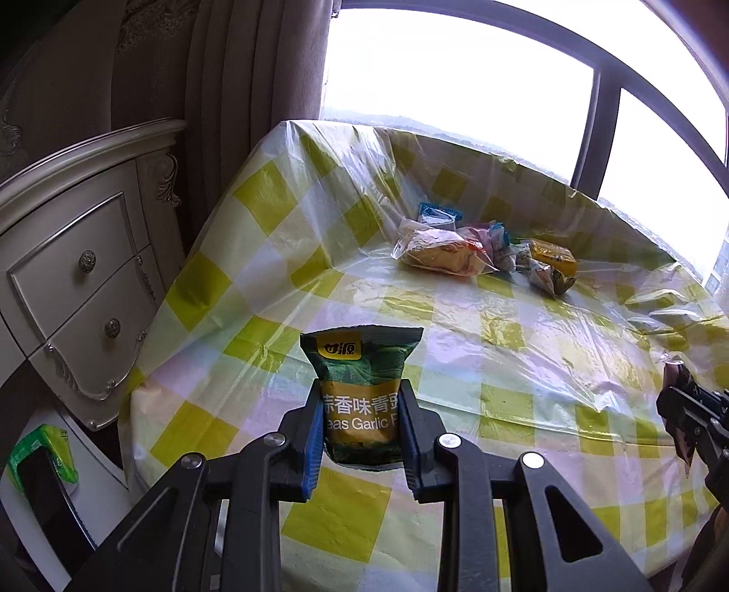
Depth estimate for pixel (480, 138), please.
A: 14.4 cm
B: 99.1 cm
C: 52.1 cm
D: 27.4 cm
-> C
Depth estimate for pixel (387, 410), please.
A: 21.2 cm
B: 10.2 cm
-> B
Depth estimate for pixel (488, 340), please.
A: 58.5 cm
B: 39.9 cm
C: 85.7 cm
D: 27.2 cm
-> D
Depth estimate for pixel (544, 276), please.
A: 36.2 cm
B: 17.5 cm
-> A
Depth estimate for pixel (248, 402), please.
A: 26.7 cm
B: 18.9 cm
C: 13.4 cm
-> B
